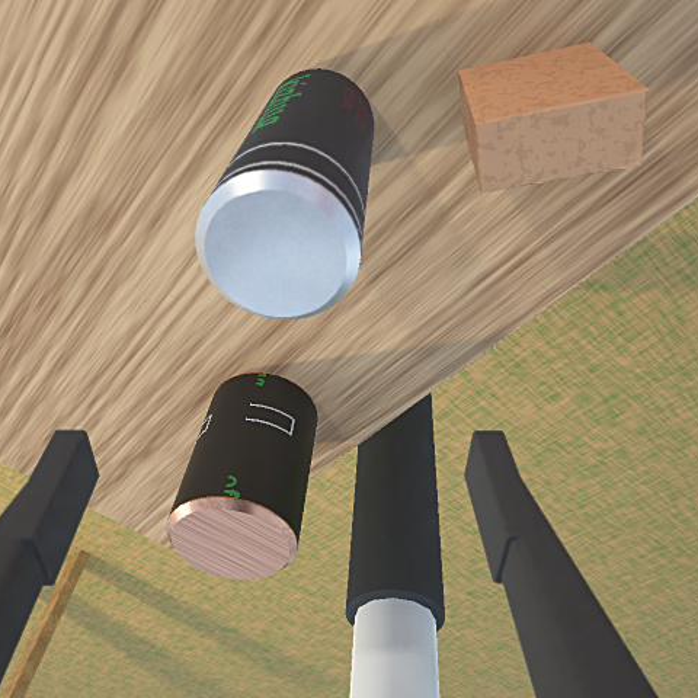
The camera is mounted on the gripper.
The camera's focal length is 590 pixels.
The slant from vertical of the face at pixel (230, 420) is 0 deg.
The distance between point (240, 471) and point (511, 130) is 8.5 in.
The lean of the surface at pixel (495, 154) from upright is 90 deg.
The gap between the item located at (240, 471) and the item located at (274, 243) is 5.4 in.
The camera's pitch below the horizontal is 52 deg.
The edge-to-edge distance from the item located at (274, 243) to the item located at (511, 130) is 1.6 in.
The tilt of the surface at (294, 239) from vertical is 90 deg.
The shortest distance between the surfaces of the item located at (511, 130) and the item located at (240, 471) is 7.4 in.
